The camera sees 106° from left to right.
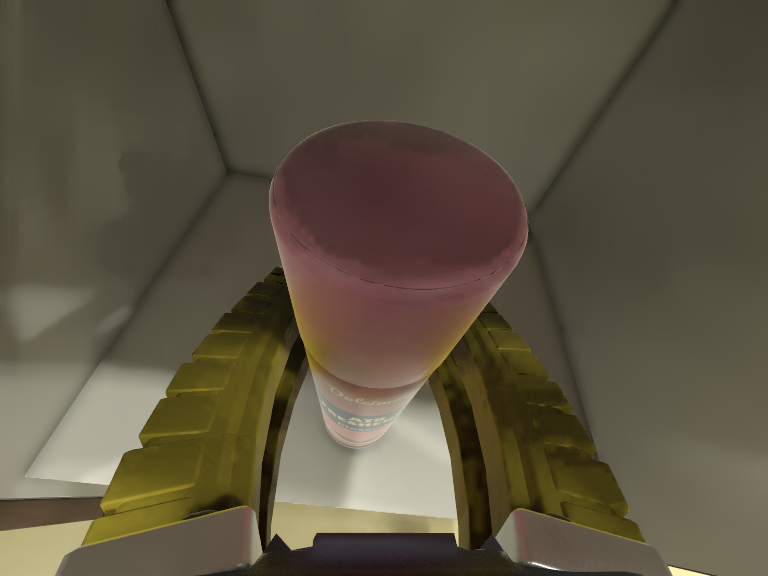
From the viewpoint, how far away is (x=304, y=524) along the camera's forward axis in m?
0.535

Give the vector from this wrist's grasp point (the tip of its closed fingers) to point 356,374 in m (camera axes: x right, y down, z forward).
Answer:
(-0.001, 0.009, -0.067)

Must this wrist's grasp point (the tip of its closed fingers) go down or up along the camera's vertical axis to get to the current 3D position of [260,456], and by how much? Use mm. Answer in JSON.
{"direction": "down", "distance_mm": 25}

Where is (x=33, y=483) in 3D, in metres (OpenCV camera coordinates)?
(-0.249, 0.139, 0.207)

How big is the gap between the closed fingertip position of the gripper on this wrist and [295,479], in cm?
15.8

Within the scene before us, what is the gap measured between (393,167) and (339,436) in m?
0.185

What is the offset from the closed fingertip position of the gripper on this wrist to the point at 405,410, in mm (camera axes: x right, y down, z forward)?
(25, 92, 108)

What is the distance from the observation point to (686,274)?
202 millimetres

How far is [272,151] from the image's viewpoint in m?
0.375

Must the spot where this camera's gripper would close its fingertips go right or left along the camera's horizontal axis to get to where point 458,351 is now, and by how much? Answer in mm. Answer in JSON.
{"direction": "right", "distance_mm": 34}

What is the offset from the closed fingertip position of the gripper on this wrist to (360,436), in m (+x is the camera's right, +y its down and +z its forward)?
(-0.008, 0.073, 0.026)

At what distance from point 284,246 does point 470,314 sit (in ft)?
0.125

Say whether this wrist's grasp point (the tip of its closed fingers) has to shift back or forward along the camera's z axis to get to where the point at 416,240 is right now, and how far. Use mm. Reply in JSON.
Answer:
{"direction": "back", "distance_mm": 96}

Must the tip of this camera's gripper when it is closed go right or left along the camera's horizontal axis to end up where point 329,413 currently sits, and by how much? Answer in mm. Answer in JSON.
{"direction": "left", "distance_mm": 22}

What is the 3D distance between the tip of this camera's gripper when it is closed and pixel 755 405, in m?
0.214

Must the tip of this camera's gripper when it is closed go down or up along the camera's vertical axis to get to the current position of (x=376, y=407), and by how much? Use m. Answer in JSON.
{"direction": "down", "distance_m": 0.030}

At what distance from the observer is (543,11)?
9.82 inches

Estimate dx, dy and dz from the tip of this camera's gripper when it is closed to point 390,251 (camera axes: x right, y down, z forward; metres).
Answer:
(0.007, -0.020, -0.098)

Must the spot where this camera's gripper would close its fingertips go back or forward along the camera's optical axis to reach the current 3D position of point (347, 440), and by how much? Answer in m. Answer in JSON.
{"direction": "forward", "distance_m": 0.049}

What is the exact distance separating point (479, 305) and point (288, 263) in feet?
0.124
